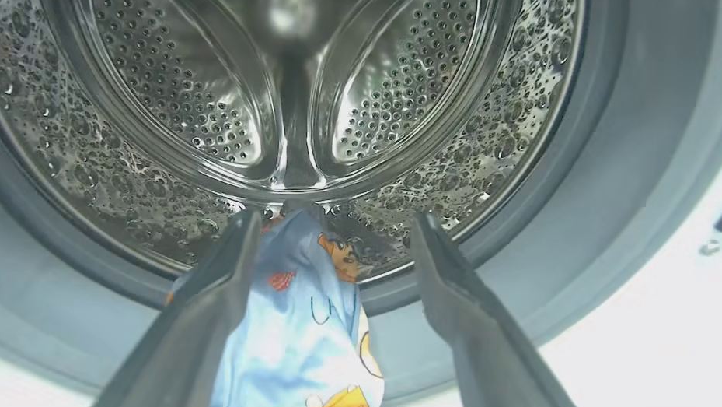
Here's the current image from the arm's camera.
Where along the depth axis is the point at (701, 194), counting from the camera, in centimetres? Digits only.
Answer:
16.7
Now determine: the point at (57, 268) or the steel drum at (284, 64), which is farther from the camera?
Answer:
steel drum at (284, 64)
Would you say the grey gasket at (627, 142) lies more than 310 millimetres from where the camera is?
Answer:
no
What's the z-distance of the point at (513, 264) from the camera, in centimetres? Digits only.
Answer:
22.2
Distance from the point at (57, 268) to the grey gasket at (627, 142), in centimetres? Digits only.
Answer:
28.0
